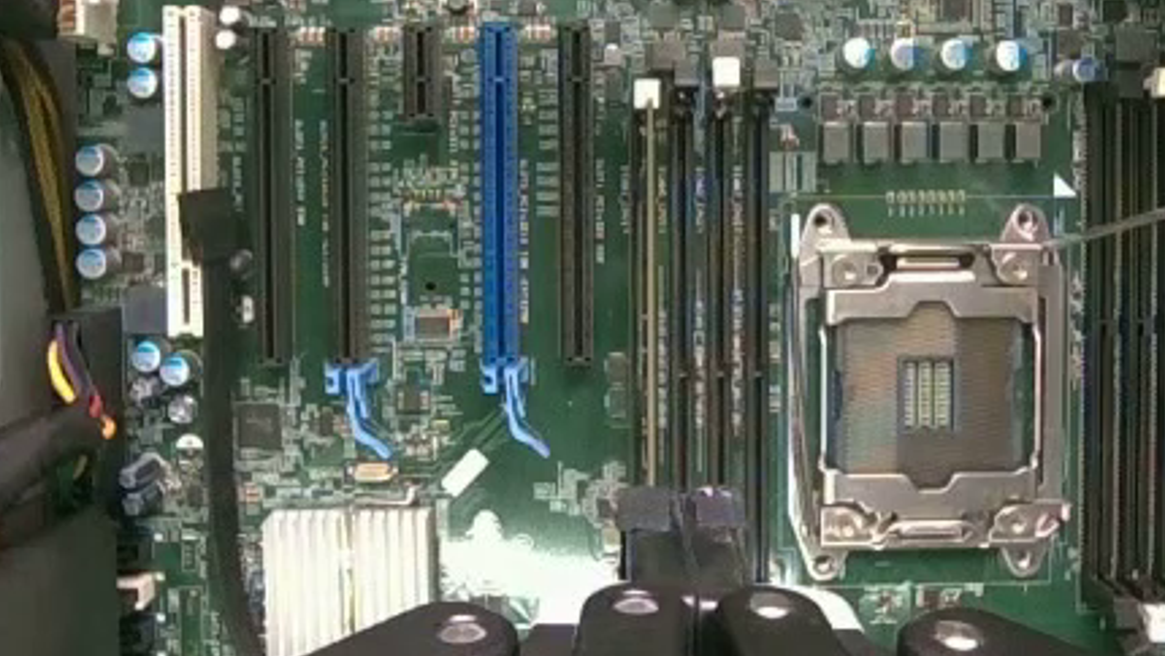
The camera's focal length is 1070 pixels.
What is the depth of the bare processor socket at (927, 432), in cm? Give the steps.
Actual size ≈ 8.3 cm
Endpoints: (924, 241), (929, 547)
Size in pixels = √((929 - 924)² + (547 - 241)²) = 306 px
Distance = focal length · actual size / size in pixels = 1070 · 8.3 / 306 = 29.0 cm
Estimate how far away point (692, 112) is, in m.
0.282
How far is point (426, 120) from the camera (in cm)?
28.2
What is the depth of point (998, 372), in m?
0.290
